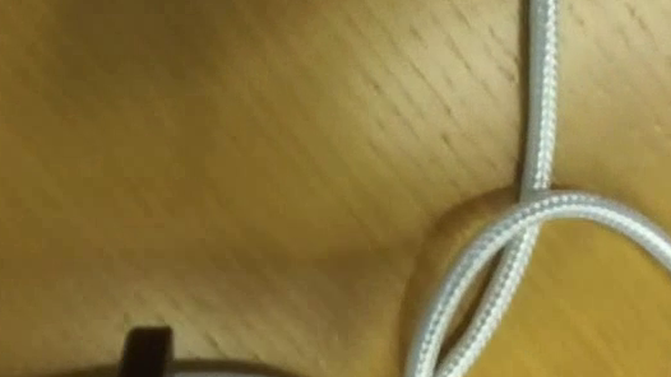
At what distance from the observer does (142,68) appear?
0.203m

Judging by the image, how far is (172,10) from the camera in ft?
0.660

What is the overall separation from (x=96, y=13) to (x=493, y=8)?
86 millimetres

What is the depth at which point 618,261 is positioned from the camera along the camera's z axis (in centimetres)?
22.4

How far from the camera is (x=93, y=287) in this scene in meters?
0.211

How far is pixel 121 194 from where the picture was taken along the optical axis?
0.682 ft

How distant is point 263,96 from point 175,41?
2.3 cm

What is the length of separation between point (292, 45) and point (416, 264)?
5.8 centimetres

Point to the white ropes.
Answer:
(535, 204)

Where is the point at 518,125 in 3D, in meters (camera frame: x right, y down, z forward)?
(0.040, -0.014, 0.215)

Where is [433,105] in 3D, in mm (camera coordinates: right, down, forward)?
(21, -18, 212)

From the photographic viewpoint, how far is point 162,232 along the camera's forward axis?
0.211 metres

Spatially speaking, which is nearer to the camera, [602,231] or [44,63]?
[44,63]

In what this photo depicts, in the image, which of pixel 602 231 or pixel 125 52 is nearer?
pixel 125 52

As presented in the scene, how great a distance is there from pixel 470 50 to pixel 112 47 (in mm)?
78

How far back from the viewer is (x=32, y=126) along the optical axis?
0.666 ft

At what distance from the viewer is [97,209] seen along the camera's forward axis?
20.8 cm
